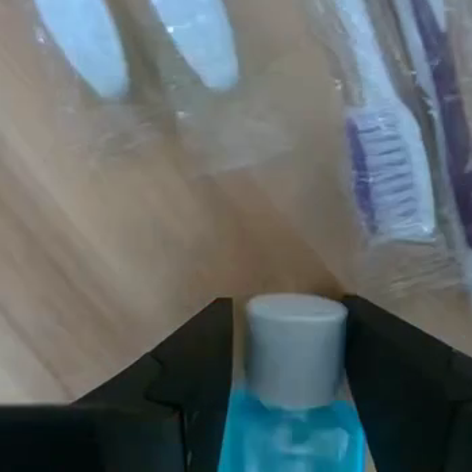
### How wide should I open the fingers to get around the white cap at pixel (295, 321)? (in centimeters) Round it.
2

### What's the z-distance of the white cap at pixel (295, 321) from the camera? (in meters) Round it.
0.09

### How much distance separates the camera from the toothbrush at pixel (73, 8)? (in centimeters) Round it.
10

